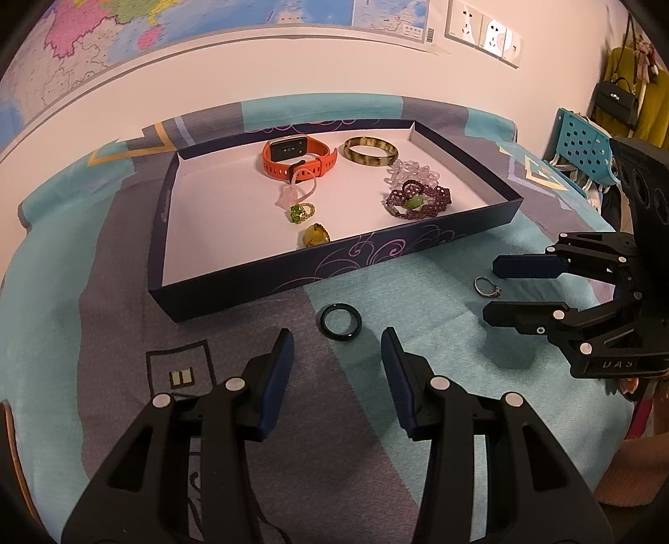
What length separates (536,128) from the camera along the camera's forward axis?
50.5 cm

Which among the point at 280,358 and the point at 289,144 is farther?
the point at 289,144

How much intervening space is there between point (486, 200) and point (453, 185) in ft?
0.13

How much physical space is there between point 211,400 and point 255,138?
0.828 ft

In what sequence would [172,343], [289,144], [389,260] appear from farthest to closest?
[289,144] > [389,260] > [172,343]

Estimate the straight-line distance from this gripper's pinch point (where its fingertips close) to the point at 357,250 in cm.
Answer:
5.0

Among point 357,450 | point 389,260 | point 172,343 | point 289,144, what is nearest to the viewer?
point 357,450

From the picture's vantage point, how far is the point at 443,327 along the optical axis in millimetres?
139

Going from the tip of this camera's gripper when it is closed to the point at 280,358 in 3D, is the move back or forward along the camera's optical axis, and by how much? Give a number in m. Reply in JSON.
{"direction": "back", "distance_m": 0.034}

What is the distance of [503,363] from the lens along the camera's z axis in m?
0.12

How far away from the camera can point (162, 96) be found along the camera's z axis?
0.729ft

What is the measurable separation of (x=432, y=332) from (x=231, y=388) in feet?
0.36

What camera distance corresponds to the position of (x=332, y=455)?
0.09 meters

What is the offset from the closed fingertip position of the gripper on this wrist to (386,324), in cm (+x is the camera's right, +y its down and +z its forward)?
(2.8, -0.5, 0.8)

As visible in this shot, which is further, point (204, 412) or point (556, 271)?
point (556, 271)

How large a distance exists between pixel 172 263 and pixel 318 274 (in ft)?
0.33

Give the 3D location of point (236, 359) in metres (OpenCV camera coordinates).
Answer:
(-0.051, 0.046, 0.119)

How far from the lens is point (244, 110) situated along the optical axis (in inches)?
10.88

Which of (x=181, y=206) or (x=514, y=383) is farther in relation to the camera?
(x=181, y=206)

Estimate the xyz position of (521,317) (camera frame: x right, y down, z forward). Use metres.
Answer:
(0.106, 0.027, 0.117)

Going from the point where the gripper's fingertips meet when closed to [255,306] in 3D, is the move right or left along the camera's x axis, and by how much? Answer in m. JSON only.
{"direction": "left", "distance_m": 0.045}

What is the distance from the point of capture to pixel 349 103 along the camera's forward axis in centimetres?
32.4

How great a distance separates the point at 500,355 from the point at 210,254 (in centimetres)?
19.6

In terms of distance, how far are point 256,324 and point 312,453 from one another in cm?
7.3

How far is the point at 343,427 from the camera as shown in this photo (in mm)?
102

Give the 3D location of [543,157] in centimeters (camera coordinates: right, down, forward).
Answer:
(72.4, -39.5, 61.3)

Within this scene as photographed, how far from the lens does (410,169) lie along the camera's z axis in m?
0.23
